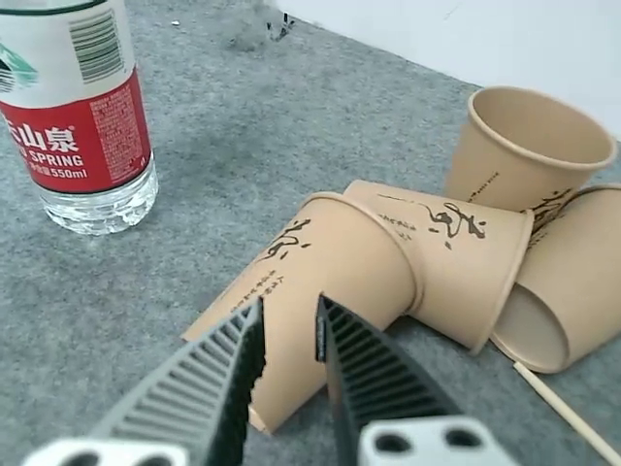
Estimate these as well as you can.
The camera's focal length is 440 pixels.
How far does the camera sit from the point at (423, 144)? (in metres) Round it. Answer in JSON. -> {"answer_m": 0.31}
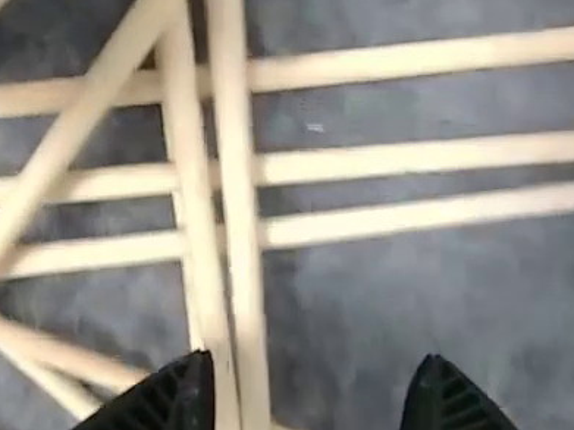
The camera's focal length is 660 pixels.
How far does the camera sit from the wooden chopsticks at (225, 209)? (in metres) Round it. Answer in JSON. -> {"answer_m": 0.13}
